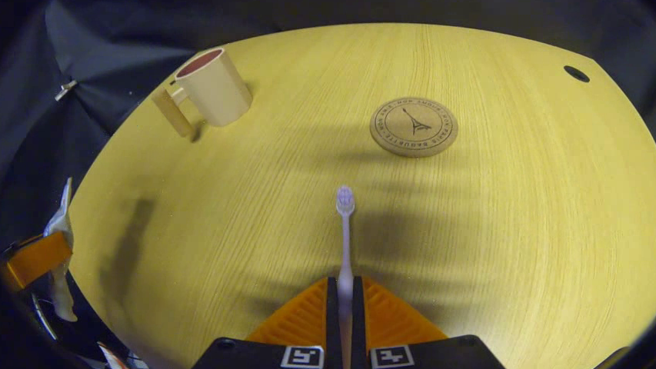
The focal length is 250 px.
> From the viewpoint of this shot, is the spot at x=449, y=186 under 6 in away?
Nope
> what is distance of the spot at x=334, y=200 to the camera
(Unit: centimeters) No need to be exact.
21 cm, roughly.
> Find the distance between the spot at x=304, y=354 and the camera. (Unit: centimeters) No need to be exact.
Roughly 7 cm.
